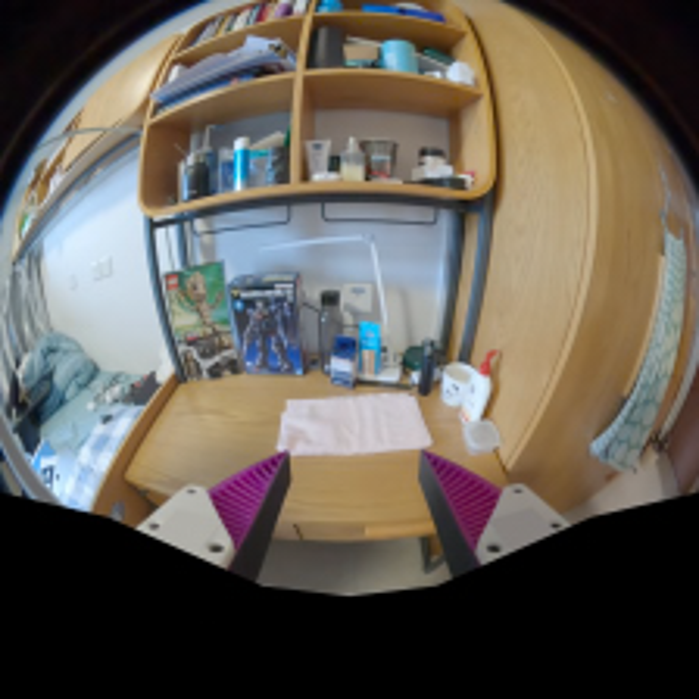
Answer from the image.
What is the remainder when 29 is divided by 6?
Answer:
The remainder is 5.
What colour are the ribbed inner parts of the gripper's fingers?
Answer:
Purple or magenta
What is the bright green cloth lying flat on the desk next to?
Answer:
The cloth is pale pink, not green; it lies near the boxes and bottles.
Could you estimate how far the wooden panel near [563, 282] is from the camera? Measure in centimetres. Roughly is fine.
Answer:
33 cm or so.
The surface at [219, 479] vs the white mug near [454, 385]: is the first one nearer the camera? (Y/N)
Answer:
Y
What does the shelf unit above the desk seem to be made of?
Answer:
The shelf unit seems to be made of light-coloured wood.
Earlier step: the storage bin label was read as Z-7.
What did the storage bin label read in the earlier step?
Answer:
The storage bin label read Z-7.
